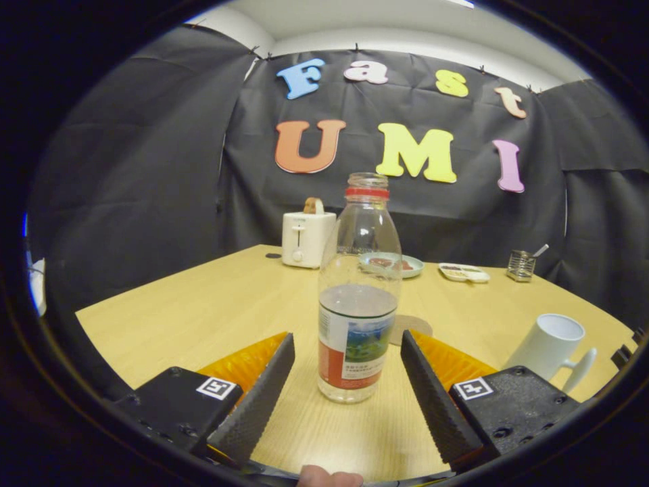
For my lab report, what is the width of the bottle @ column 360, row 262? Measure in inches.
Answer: Just about 2.1 inches.
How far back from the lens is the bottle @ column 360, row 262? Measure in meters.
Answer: 0.134 meters.
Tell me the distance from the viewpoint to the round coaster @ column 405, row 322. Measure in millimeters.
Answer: About 324 millimeters.
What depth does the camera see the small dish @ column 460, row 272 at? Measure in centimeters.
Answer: I'd say 59.1 centimeters.
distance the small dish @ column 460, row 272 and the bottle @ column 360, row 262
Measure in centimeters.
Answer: 56.2 centimeters
